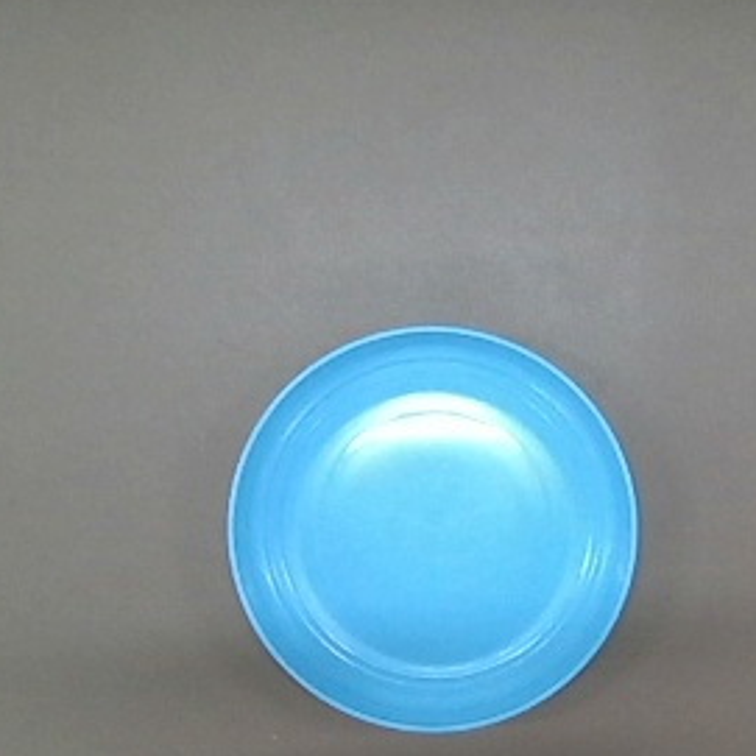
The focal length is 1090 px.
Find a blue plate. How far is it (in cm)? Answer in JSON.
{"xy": [431, 495], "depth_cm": 54.1}
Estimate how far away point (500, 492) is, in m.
0.542
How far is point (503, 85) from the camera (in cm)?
52.8
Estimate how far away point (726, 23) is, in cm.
52.9
